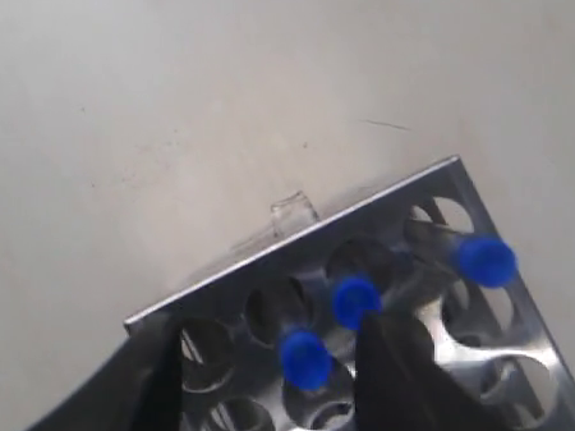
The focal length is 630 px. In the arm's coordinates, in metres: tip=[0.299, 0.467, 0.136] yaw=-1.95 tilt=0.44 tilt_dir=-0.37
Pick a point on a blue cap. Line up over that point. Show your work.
Blue cap: at (357, 297)
Where the gripper would land: (269, 319)
Error right in the picture ~ 0.021 m
Error up in the picture ~ 0.009 m
Picture right, in the arm's axes = (cos(yaw), sin(yaw)) = (cos(-1.95), sin(-1.95)) = (-0.370, -0.929)
Picture up, in the arm's axes = (-sin(yaw), cos(yaw)) = (0.929, -0.370)
Move = error right * picture right + error up * picture up = 0.021 * (-0.370, -0.929) + 0.009 * (0.929, -0.370) = (0.001, -0.023) m
New position = tip + move = (0.299, 0.467) + (0.001, -0.023) = (0.300, 0.444) m
Length of the move = sqrt(0.001**2 + (-0.023)**2) = 0.023 m
Lined up already (within 0.02 m)? 0.023 >= 0.02, so no
